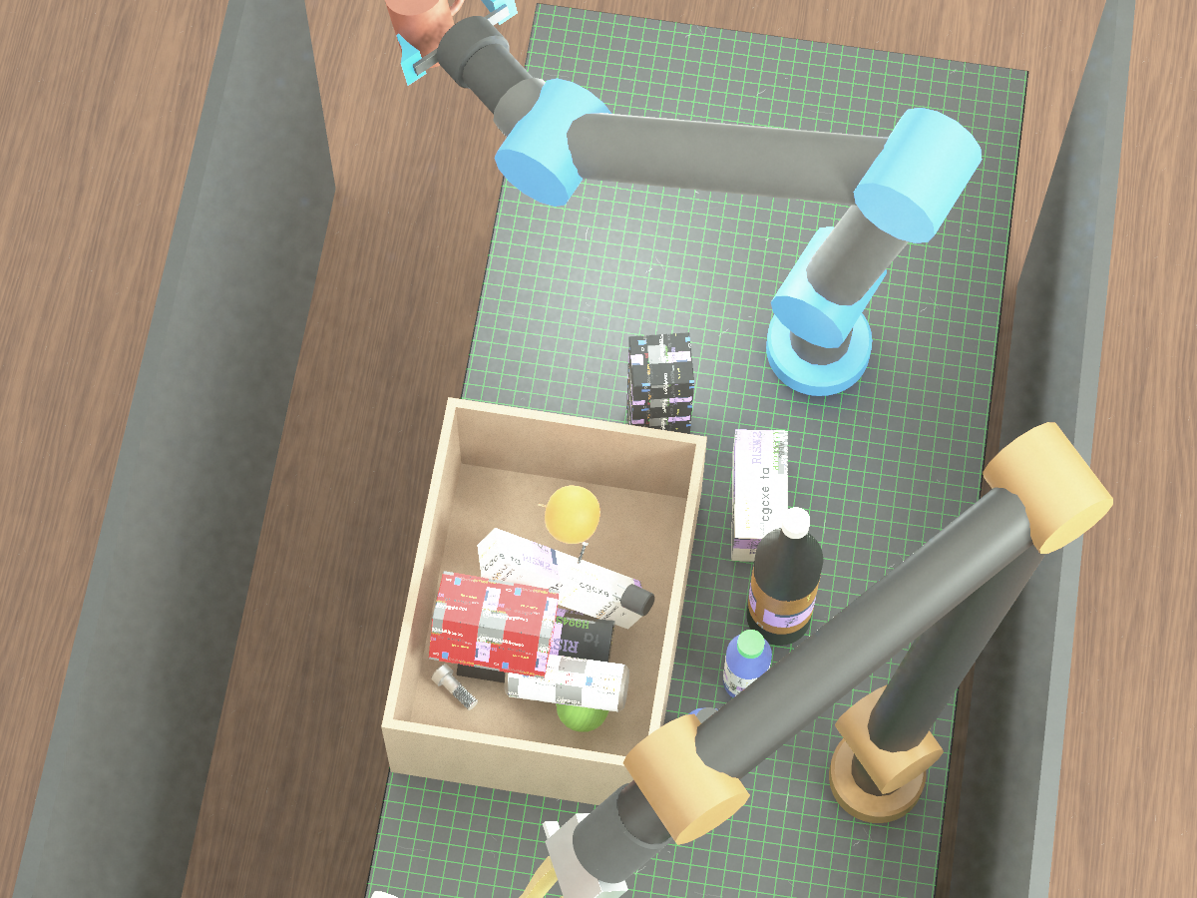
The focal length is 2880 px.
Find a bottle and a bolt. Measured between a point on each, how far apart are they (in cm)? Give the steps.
Bottle: at (785, 580), depth ≈ 318.7 cm
Bolt: at (453, 685), depth ≈ 332.3 cm
Offset in the image plane ≈ 39.5 cm
Depth offset = 332.3 − 318.7 = 13.6 cm
Distance = √(offset in the image plane² + depth offset²) = √(39.5² + 13.6²) = 41.8 cm
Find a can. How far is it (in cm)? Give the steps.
Pixel: (575, 683)
Opposite edges: (563, 704), (569, 657)
Apparent size = √((569 − 563)² + (704 − 657)²) = 47 px
Physical size ≈ 5.2 cm
Distance from the camera = focal length × physical size / apparent size = 2880 × 5.2 / 47 = 318.6 cm
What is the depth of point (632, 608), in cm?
326.3
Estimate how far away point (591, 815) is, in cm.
275.7
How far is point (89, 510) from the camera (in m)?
4.093
